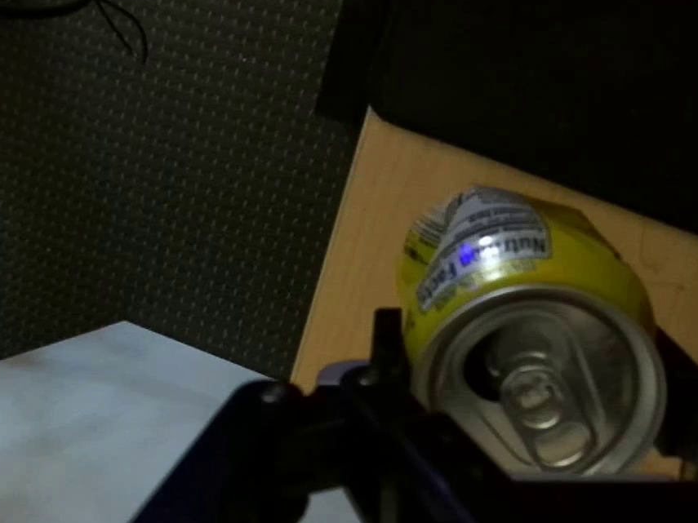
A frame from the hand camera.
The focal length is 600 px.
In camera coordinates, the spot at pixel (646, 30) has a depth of 22 centimeters.
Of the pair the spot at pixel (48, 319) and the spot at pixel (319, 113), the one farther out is the spot at pixel (48, 319).
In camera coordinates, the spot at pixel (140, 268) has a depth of 114 centimeters.
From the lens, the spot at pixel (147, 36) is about 108 centimeters away.
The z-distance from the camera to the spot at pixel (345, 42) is 98 centimeters.
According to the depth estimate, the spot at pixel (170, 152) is 109 centimeters from the camera.
